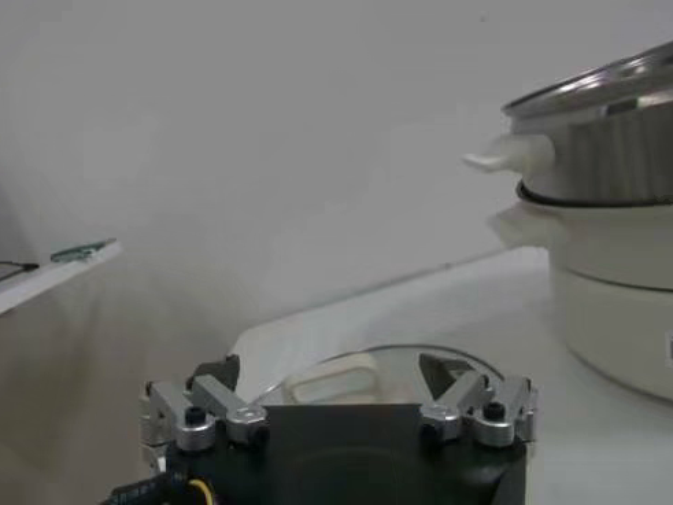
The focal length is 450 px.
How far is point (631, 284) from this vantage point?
0.30 metres

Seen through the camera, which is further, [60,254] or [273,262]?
[273,262]

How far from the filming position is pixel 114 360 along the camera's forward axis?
0.79m

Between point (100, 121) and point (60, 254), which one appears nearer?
point (60, 254)

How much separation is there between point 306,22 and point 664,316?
559 mm

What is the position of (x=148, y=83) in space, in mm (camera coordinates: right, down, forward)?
(-288, -259, 671)

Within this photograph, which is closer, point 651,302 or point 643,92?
point 643,92

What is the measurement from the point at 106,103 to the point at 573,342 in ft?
2.31

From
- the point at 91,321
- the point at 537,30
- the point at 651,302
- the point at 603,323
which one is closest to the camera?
the point at 651,302

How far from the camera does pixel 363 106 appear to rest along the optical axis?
0.66 metres

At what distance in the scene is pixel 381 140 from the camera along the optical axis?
66.9 cm

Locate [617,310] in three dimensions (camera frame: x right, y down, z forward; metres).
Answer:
(0.190, 0.040, 0.316)

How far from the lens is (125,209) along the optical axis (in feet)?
2.37

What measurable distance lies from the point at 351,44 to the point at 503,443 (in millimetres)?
602

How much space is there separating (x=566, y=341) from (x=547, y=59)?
1.371 feet

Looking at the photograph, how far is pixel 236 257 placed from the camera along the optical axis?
2.393 feet

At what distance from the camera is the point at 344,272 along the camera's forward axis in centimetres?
72.3

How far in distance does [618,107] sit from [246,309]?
1.986 ft

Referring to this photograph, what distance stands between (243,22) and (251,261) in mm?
356

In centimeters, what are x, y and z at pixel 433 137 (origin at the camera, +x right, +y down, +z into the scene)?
(13.9, -16.5, 66.3)

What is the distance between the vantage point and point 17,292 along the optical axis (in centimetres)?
43.4

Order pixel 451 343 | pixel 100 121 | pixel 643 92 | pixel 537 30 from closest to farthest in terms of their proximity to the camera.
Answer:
pixel 643 92
pixel 451 343
pixel 537 30
pixel 100 121

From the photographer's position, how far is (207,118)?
2.225ft
